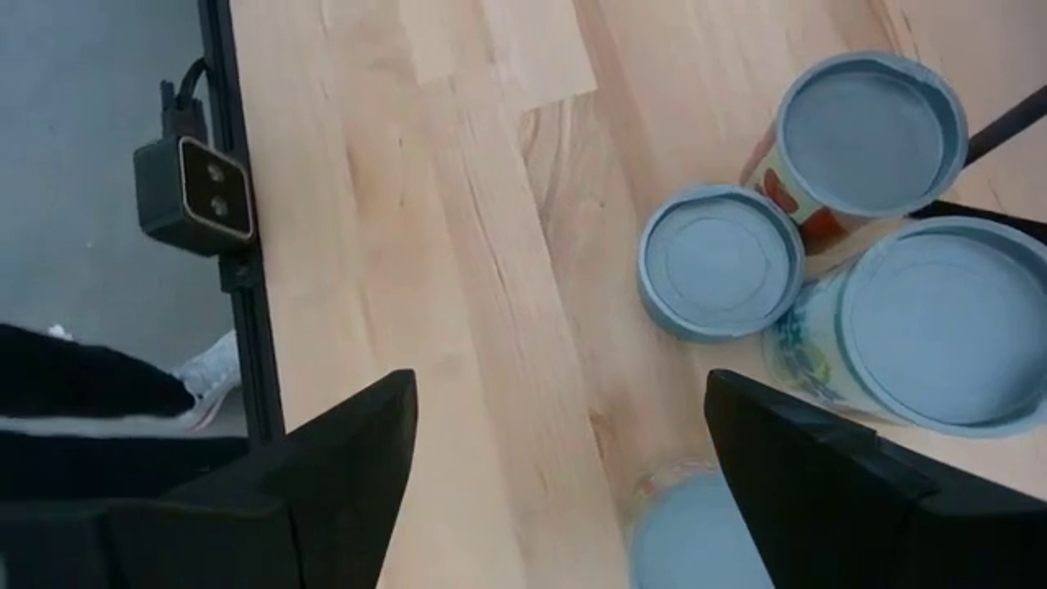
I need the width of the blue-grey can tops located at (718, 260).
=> ~0.064 m.
